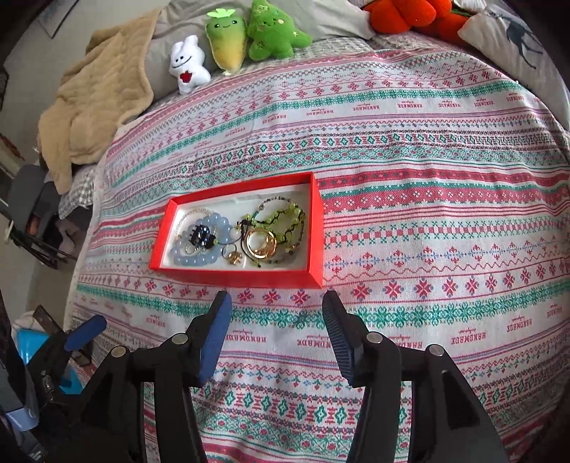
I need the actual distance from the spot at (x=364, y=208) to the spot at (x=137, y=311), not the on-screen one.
32.5 cm
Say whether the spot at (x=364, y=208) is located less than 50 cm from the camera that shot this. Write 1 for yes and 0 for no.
1
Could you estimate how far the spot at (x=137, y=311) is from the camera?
25.4 cm
